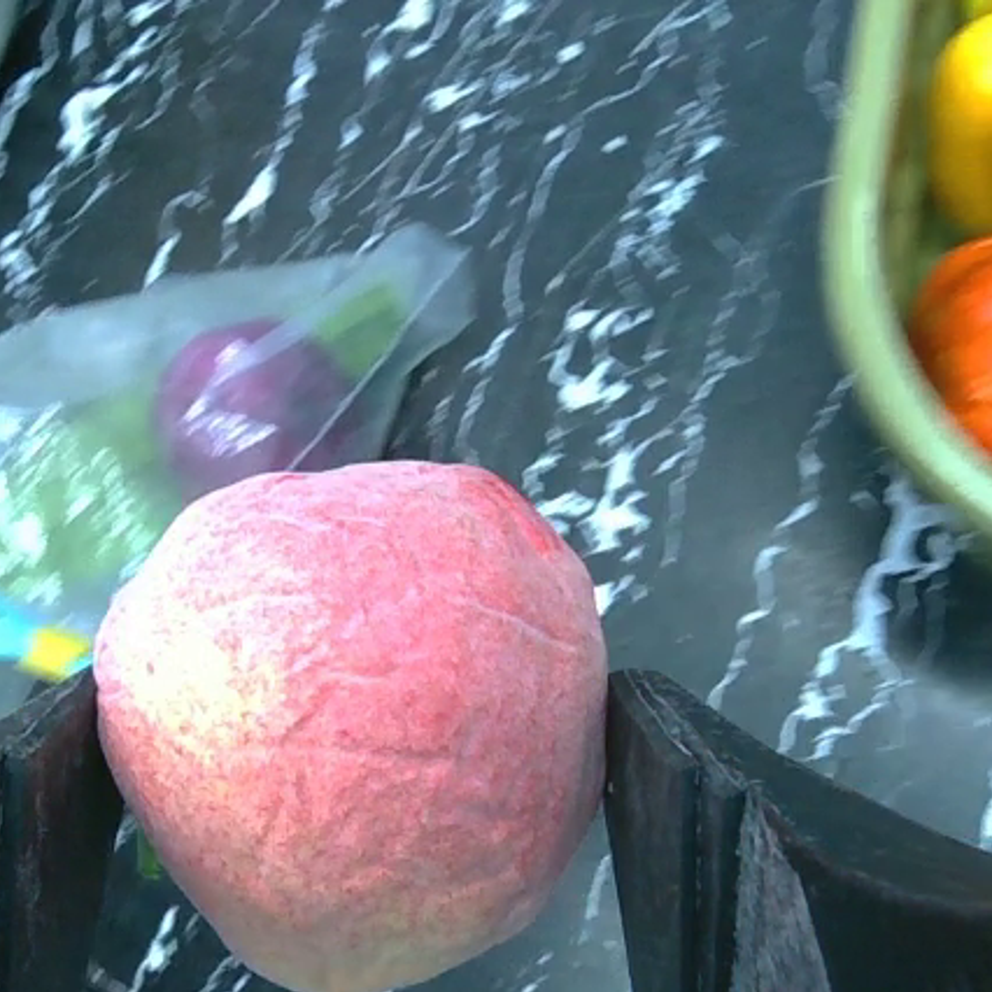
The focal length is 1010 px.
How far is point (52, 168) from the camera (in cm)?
52.3
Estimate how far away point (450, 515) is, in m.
0.127
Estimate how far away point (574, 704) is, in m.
0.126
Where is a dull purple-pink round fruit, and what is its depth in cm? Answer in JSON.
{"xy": [352, 657], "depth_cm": 11.5}
